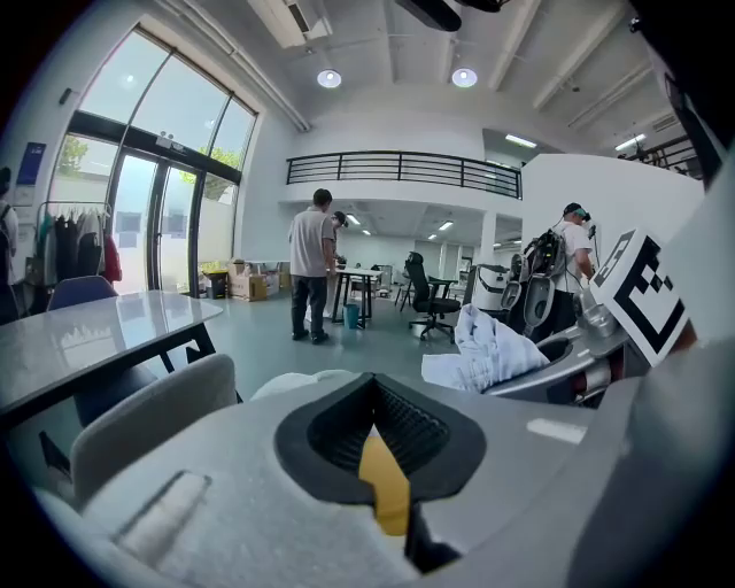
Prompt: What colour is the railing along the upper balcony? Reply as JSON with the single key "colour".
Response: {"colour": "black"}

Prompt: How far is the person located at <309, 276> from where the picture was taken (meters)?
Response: 1.53 m

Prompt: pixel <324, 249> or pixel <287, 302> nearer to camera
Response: Pixel <324, 249>

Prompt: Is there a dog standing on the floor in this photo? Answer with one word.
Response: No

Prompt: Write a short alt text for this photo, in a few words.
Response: Wrist-camera view of people in a high-ceilinged workspace

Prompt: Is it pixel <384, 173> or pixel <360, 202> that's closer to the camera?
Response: Pixel <384, 173>

